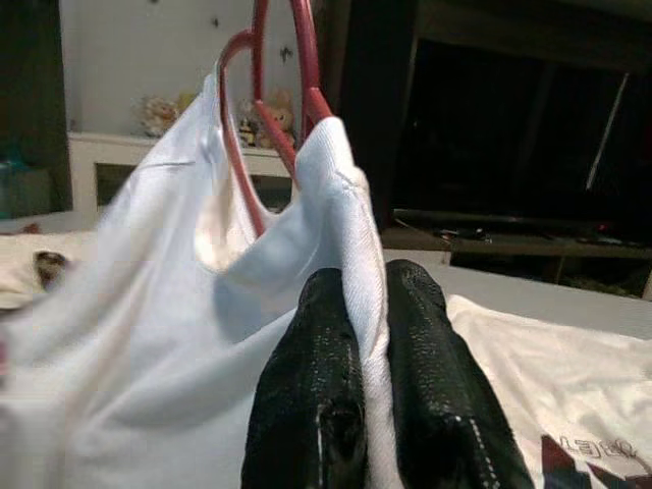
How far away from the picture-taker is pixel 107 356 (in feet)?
0.755

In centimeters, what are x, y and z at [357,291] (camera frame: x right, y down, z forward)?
(0.5, 0.9, 7.1)

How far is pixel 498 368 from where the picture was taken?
528mm

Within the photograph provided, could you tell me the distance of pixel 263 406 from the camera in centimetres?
6.1

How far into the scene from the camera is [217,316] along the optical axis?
0.187 metres

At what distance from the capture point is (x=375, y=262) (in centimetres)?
7.4

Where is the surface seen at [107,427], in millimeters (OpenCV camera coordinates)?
(-112, 96, 210)

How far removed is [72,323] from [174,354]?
9.1 cm

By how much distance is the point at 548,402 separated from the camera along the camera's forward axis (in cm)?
46.9

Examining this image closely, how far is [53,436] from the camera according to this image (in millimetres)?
220

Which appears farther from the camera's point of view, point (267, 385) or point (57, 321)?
point (57, 321)

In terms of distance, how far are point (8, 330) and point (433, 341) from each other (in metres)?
0.287

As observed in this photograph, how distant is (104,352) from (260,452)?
0.211m

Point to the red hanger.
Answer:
(259,71)

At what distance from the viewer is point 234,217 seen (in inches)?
8.95

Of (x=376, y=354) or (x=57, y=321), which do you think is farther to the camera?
(x=57, y=321)

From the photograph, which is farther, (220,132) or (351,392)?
(220,132)

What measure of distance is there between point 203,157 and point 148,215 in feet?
0.167
